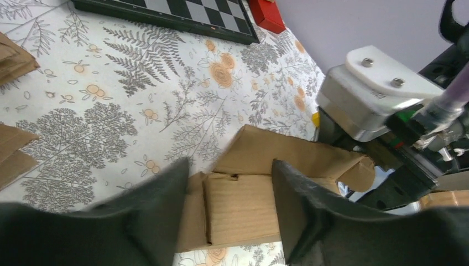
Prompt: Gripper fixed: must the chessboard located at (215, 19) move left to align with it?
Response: Nope.

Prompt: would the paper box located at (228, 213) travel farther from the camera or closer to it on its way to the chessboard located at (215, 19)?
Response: farther

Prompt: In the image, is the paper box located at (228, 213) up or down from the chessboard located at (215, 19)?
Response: down

